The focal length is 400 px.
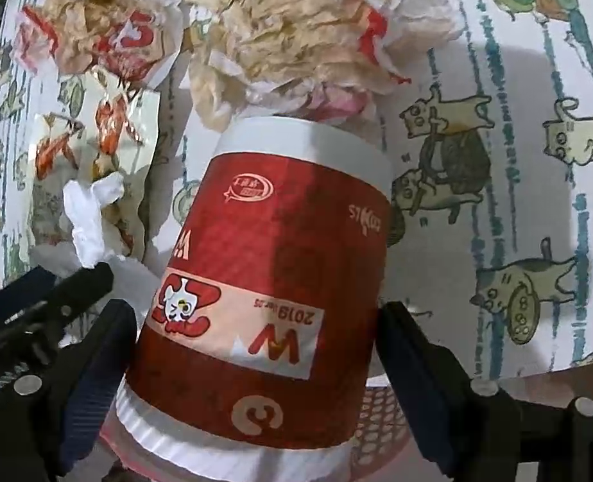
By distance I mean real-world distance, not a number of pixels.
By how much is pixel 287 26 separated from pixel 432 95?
0.08 m

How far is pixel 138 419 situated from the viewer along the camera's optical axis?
8.9 cm

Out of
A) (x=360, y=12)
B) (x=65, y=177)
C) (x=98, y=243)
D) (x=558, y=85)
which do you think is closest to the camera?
(x=360, y=12)

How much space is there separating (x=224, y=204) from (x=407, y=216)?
9.7 cm

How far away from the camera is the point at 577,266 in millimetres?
147

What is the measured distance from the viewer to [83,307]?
167 mm

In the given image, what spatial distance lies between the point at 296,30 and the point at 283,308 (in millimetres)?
106

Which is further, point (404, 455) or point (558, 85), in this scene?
point (404, 455)

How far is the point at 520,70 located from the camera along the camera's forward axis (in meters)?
0.15

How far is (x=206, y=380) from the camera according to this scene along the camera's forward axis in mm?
88

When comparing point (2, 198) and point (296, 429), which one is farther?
point (2, 198)

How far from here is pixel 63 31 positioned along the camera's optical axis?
0.18 m

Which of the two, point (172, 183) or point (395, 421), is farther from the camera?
point (395, 421)

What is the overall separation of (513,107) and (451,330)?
0.10 metres

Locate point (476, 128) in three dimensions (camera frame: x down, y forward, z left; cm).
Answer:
(-4.9, 16.2, -8.4)

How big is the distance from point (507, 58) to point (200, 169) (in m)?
0.17

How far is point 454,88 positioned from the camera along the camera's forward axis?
0.17m

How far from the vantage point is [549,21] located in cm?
14.4

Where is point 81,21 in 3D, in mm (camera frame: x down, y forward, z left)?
(-127, 179, 124)

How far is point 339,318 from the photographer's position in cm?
10.2

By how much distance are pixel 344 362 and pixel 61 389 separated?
7.0cm

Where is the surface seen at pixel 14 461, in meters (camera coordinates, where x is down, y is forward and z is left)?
(0.042, 0.049, 0.048)

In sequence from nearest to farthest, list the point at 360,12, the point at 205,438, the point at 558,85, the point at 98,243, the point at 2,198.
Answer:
the point at 205,438 → the point at 360,12 → the point at 558,85 → the point at 98,243 → the point at 2,198
